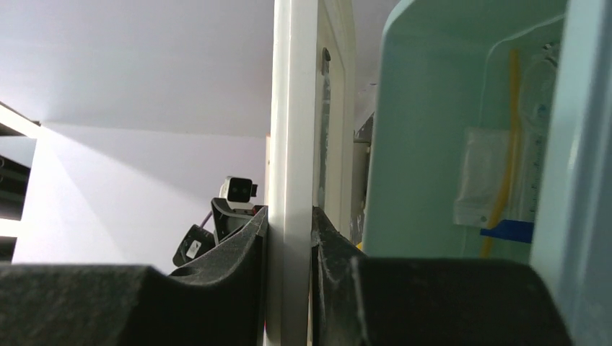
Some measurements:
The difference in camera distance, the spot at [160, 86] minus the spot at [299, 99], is 602 mm.
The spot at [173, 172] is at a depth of 961 mm.
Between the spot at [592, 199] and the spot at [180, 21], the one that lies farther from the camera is the spot at [180, 21].
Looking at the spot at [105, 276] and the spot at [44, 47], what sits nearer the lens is the spot at [105, 276].
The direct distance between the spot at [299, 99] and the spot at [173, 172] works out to 941 mm.
